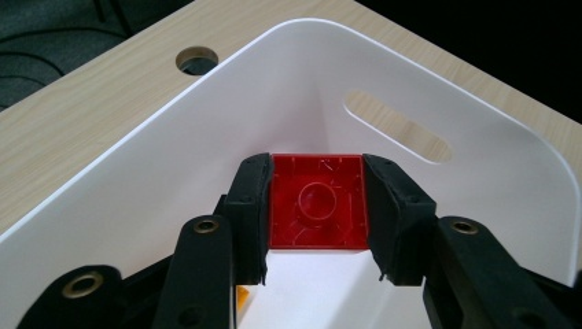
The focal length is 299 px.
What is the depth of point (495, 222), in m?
0.18
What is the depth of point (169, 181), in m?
0.17
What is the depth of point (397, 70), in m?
0.18
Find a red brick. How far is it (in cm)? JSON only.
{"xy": [316, 208], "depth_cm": 9.8}
